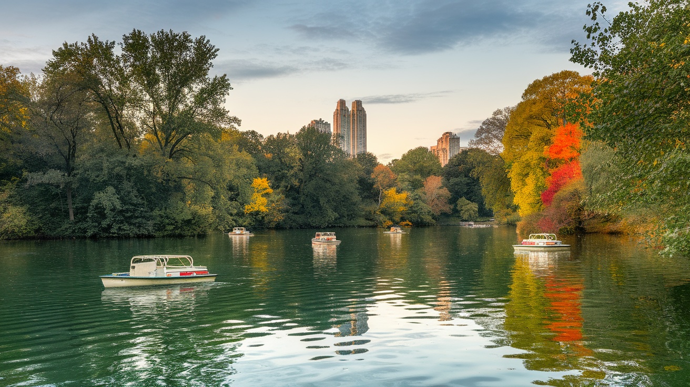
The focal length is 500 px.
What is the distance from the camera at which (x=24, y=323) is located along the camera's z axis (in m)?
16.5

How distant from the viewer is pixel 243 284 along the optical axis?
25.2 metres

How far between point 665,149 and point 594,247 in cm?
2699

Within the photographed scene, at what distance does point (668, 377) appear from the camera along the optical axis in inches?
408

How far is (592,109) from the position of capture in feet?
67.1

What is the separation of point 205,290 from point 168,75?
42548 mm

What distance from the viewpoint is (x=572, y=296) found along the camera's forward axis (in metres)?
20.8

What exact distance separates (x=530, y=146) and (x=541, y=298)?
45.9 metres

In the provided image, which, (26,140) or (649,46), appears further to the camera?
(26,140)

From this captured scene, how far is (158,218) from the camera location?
62.8 meters

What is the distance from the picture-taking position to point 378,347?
13.2 meters

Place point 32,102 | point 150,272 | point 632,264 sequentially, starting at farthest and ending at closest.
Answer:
point 32,102 → point 632,264 → point 150,272

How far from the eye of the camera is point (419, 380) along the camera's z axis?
34.4 ft

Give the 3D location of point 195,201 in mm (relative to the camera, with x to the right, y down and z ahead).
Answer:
(-18872, 962, 63281)

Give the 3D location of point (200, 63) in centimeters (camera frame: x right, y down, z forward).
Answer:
(-1731, -1554, 6016)

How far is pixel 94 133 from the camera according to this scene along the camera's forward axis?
212ft

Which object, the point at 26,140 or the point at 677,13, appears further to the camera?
the point at 26,140

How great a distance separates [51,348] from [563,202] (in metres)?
50.0

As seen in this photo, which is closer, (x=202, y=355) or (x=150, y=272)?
(x=202, y=355)

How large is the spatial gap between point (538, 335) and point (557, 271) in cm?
1655

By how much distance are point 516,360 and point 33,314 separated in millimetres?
16364

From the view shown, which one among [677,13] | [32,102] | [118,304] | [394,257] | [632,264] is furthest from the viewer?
[32,102]

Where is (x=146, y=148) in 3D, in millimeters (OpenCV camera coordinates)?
(-26488, -6069, 66938)
